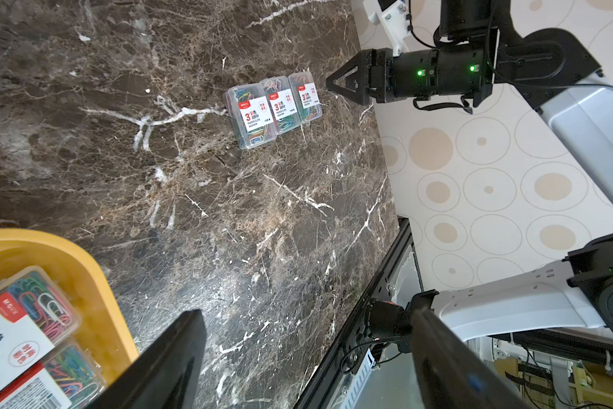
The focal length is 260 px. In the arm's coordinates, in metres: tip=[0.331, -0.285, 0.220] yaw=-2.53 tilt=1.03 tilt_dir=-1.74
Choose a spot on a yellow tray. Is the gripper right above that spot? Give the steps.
Yellow tray: at (2, 255)
Spot straight below the gripper: (124, 268)
Error right in the picture ≈ -0.073 m
Error up in the picture ≈ 0.016 m
Picture right, in the arm's axes = (cos(yaw), sin(yaw)) = (cos(-2.53), sin(-2.53)) = (-0.819, -0.574)
Picture up, in the arm's axes = (-sin(yaw), cos(yaw)) = (0.574, -0.819)
Move = error right · picture right + error up · picture up = -0.073 · (-0.819, -0.574) + 0.016 · (0.574, -0.819) = (0.069, 0.029) m
New position = tip + move = (0.331, -0.285) + (0.069, 0.029) = (0.400, -0.256) m
Length of the move = √(0.069² + 0.029²) = 0.075 m
Lined up (within 0.02 m)? 0.075 ≥ 0.02, so no
